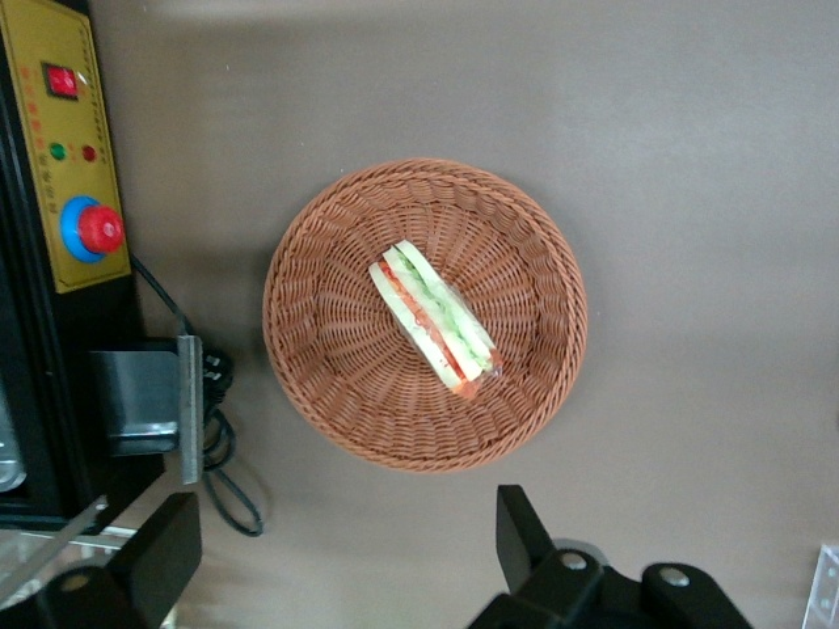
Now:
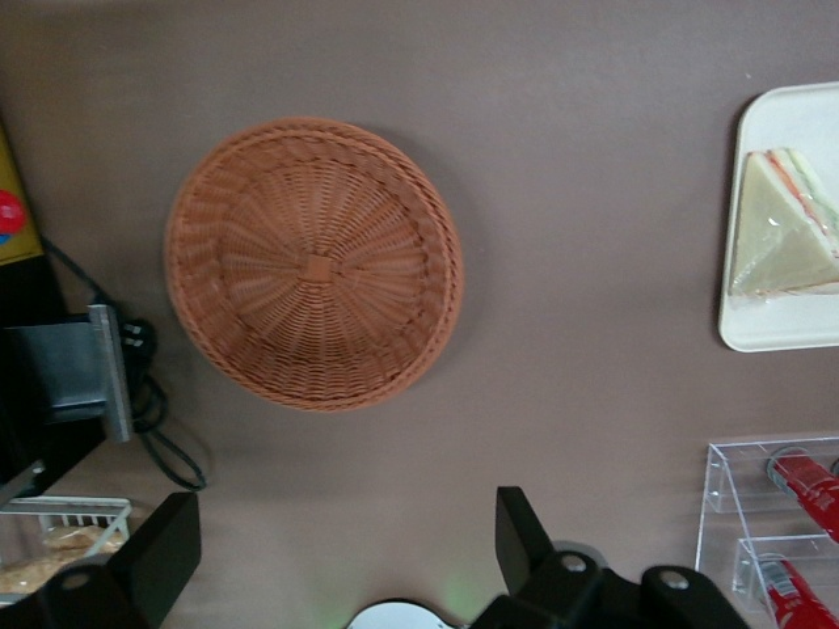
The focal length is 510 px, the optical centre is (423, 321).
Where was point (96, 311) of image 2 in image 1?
[186, 342]
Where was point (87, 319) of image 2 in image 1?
[174, 349]
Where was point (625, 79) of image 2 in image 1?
[781, 148]
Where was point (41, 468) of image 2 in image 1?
[104, 505]
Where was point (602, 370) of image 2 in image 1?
[711, 453]
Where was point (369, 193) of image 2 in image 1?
[488, 243]
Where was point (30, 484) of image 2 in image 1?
[92, 521]
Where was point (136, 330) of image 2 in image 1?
[216, 362]
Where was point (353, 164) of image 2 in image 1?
[475, 211]
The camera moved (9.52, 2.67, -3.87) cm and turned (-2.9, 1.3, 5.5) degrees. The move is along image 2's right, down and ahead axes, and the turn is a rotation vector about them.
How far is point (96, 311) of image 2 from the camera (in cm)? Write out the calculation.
In image 1: (186, 342)
Lens distortion: small
Corrected for the turn = (186, 342) rotated by (2.9, -1.3, -5.5) degrees = (174, 340)
Shift in x = 174 - 96 = 78 px
Pixels from centre = 174 - 423 = -249 px
Depth = (focal length × move right - pixels from centre × move ahead) / shift = (510 × 9.52 - (-249) × (-3.87)) / 78 = (4855.2 - 963.63) / 78 = 3891.57 / 78 = 49.9 cm
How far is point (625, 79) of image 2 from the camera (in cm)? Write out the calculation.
In image 1: (781, 148)
Lens distortion: small
Corrected for the turn = (781, 148) rotated by (2.9, -1.3, -5.5) degrees = (752, 88)
Shift in x = 752 - 625 = 127 px
Pixels from centre = 752 - 423 = 329 px
Depth = (focal length × move right - pixels from centre × move ahead) / shift = (510 × 9.52 - 329 × (-3.87)) / 127 = (4855.2 - (-1273.23)) / 127 = 6128.43 / 127 = 48.3 cm
